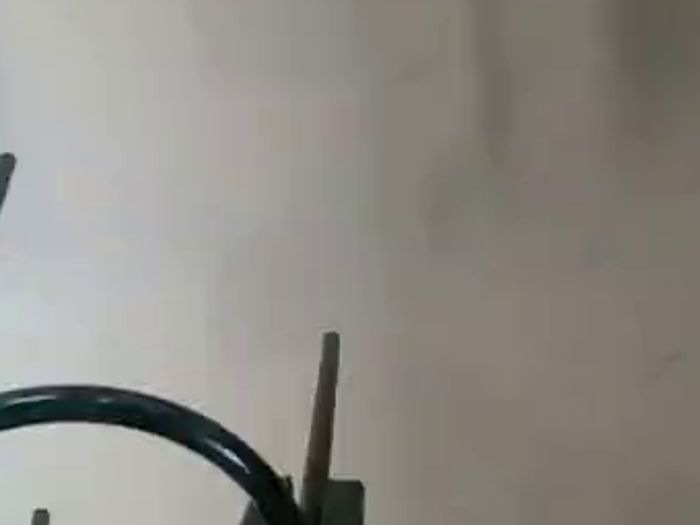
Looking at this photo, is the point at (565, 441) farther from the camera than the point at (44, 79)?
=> Yes.
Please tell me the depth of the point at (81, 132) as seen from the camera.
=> The depth of the point at (81, 132) is 29.1 cm.
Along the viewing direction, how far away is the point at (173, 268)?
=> In this image, the depth of the point at (173, 268) is roughly 30.7 cm.
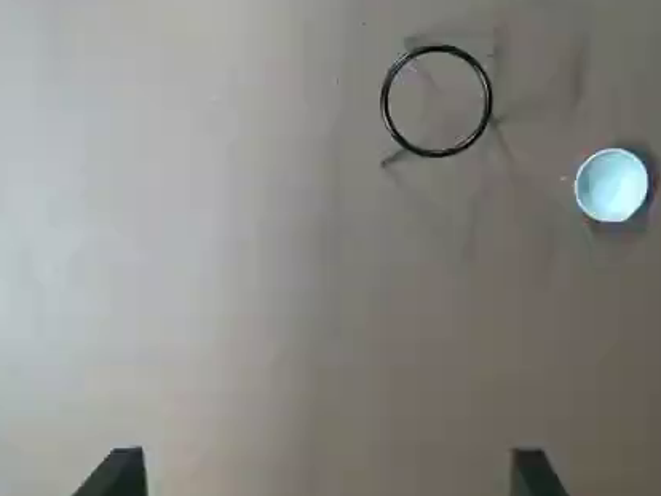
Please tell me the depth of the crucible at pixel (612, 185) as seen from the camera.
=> The depth of the crucible at pixel (612, 185) is 55.8 cm.
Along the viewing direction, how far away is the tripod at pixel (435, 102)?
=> In this image, the depth of the tripod at pixel (435, 102) is roughly 56.6 cm.
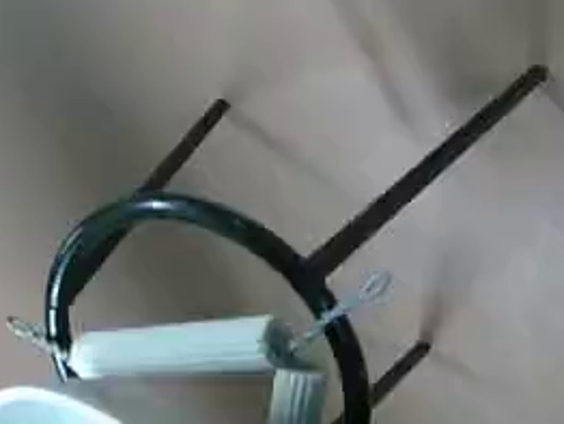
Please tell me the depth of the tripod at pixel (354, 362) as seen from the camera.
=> The depth of the tripod at pixel (354, 362) is 17.0 cm.
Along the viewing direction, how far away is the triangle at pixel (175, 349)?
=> In this image, the depth of the triangle at pixel (175, 349) is roughly 17.8 cm.
